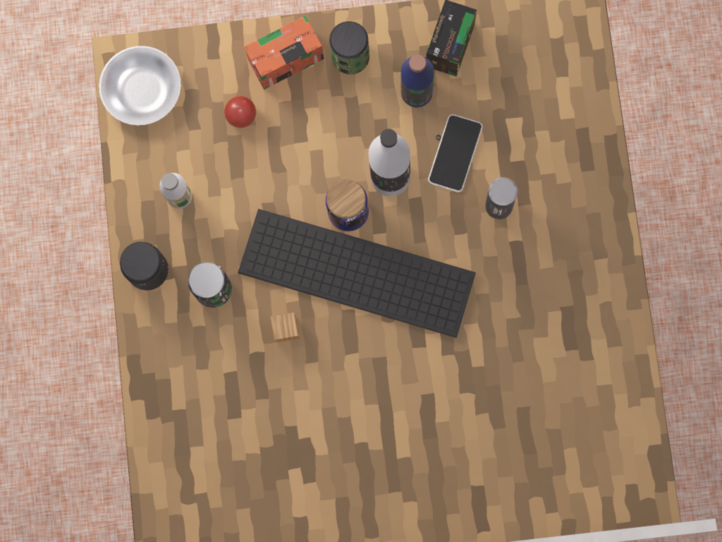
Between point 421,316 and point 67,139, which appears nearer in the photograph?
point 421,316

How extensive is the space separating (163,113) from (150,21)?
2.626 feet

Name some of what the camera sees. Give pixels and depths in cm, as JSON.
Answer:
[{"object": "box", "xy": [451, 37], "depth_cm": 305.4}, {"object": "bottle", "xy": [389, 163], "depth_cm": 288.2}]

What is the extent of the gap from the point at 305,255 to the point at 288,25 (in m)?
0.44

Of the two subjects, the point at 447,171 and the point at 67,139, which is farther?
the point at 67,139

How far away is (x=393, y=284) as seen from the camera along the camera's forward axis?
3.05m

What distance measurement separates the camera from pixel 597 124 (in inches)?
122.21

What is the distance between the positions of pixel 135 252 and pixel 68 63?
1.00 metres

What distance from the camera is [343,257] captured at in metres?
3.06

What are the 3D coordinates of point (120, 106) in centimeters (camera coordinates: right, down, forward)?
(-46.7, -31.9, 312.7)

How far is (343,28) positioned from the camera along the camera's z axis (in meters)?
3.04

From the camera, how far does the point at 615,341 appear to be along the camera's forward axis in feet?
9.94

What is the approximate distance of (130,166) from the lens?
3116 millimetres

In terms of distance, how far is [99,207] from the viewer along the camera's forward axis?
376.6 cm

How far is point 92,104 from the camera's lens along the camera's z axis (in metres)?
3.81

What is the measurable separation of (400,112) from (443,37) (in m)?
0.17

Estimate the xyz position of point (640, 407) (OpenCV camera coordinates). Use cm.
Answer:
(52.3, 25.5, 300.7)
